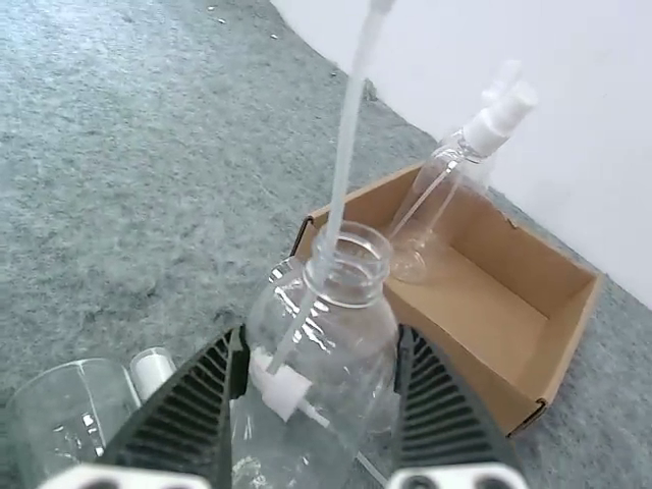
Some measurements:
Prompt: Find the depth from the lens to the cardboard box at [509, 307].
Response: 33.3cm

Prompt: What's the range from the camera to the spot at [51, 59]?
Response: 36.9cm

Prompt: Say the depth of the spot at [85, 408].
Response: 19.5cm

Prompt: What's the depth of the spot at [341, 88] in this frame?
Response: 52.7cm

